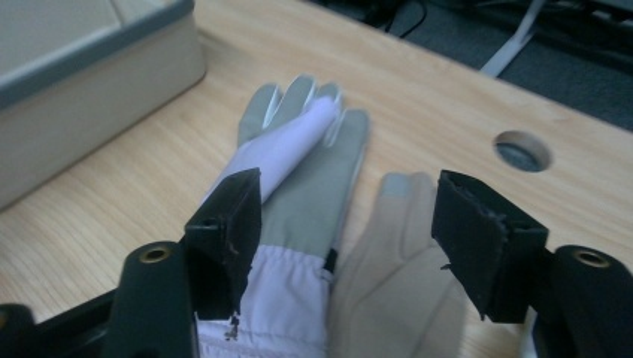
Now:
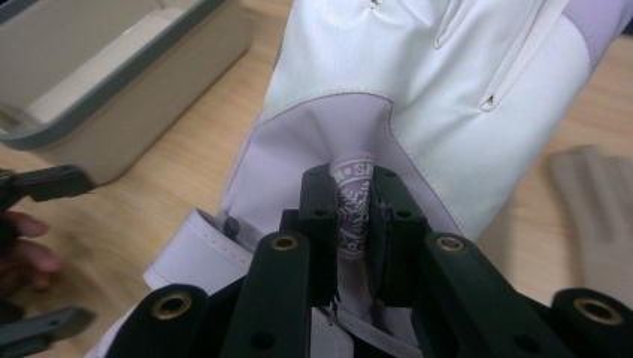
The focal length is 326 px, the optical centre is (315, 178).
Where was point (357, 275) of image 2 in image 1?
moved
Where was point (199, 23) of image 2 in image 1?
[128, 47]
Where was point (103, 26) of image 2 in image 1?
[45, 33]
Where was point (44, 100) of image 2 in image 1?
out of view
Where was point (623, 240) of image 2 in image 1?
out of view
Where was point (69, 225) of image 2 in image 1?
out of view
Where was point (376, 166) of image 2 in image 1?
hidden
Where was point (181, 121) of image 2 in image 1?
[99, 153]
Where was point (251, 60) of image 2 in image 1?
[200, 93]
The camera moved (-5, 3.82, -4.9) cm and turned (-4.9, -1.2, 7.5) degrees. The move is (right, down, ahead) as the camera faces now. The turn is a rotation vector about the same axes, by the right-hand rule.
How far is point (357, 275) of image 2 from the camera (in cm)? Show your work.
In image 1: it moved, so can't triangulate
Estimated depth: about 9.5 cm
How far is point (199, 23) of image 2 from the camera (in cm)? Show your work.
In image 1: (128, 47)
Lens distortion: small
Corrected for the turn = (128, 47) rotated by (4.9, 1.2, -7.5) degrees = (113, 42)
Disparity in x = 113 - 199 = -86 px
Pixels from centre = 113 - 315 = -202 px
Depth = (focal length * move right - pixels from centre * move ahead) / disparity = (326 * (-5) - (-202) * (-4.9)) / (-86) = (-1630 - 989.8) / (-86) = -2619.8 / (-86) = 30.5 cm
